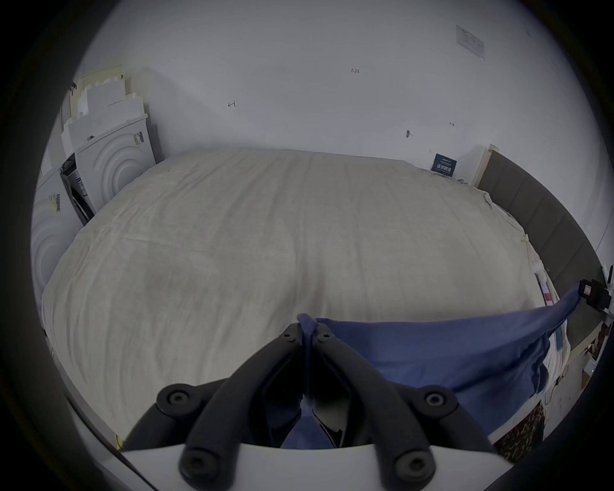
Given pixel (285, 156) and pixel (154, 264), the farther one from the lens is pixel (285, 156).
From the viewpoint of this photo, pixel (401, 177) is 66.9cm away.
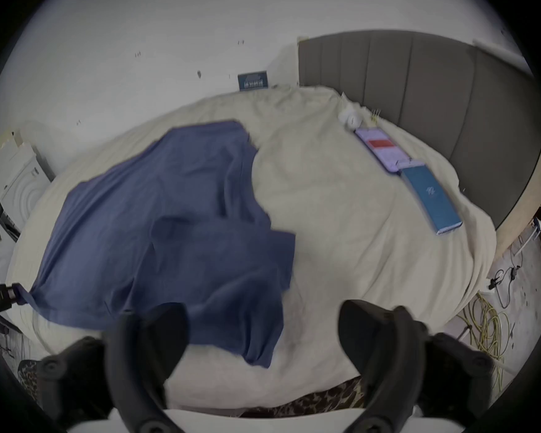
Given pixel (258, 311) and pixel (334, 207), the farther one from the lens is pixel (334, 207).
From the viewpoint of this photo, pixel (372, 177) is 25.7cm away.
